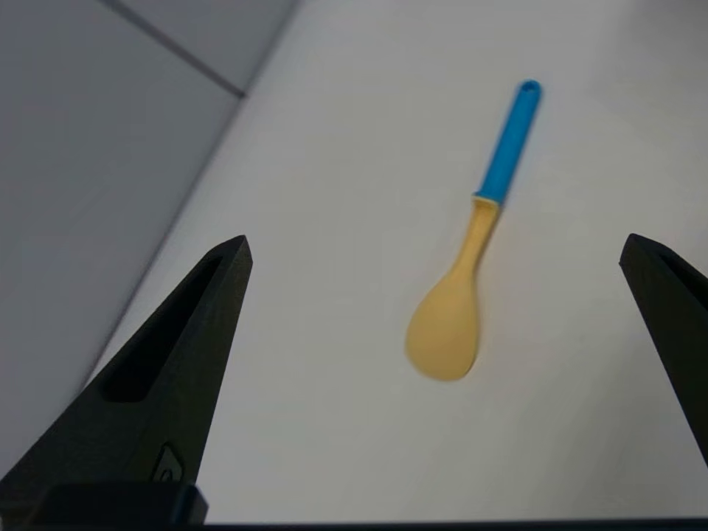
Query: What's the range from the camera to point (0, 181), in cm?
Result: 29.5 centimetres
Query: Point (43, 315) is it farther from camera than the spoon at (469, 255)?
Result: yes
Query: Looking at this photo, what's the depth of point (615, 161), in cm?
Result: 24.9 centimetres
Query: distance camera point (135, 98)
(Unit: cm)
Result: 32.3 centimetres
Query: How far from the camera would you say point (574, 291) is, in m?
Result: 0.248 metres
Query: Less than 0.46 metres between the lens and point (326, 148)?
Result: yes
